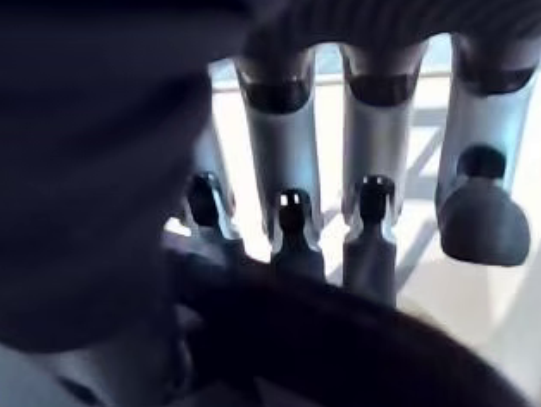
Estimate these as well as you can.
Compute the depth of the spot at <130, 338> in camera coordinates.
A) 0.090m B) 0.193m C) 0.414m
A)
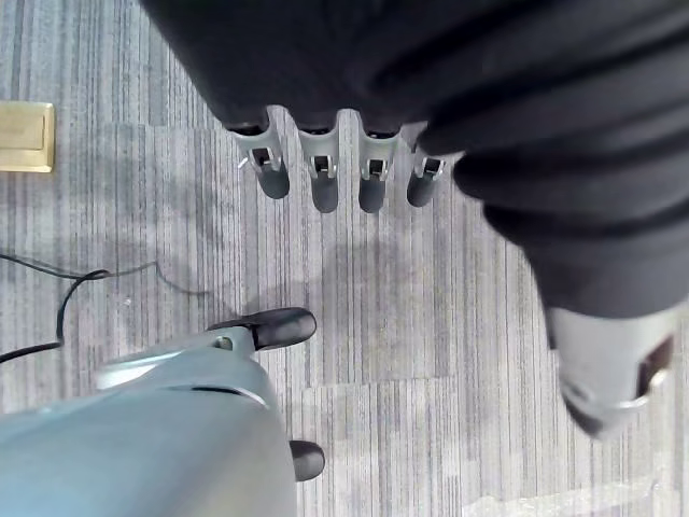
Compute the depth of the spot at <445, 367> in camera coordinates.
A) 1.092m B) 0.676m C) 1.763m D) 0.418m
B)
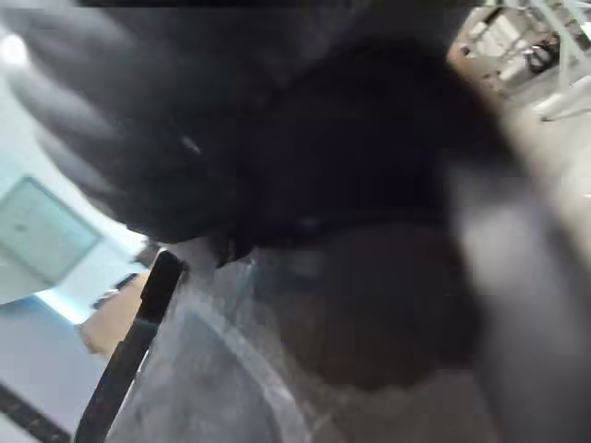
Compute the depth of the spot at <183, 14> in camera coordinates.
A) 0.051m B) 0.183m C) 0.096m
C)
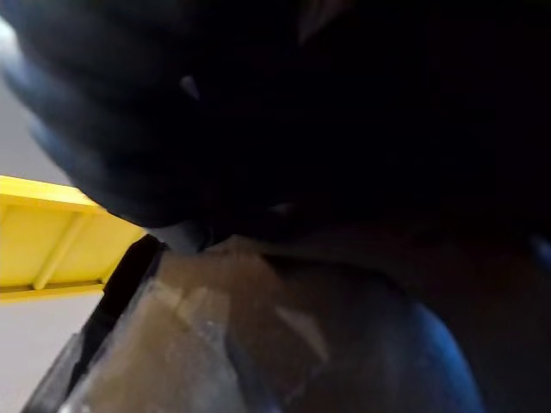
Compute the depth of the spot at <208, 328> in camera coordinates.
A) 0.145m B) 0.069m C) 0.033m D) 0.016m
A)
